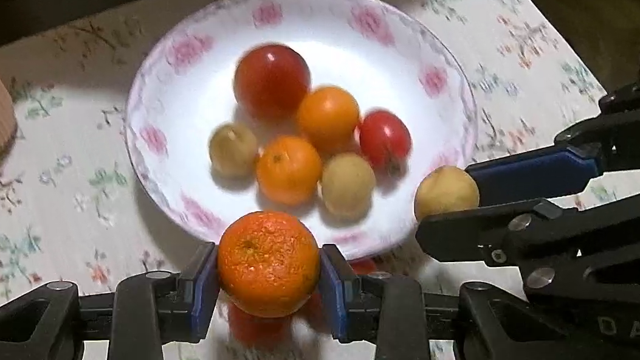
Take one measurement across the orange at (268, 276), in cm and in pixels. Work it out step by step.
Real span ≈ 3.6 cm
Endpoints: (268, 211), (268, 317)
Span in pixels = 317 − 211 = 106 px
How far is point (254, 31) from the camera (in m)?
0.28
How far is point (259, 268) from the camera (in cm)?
13.9
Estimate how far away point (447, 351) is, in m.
0.18
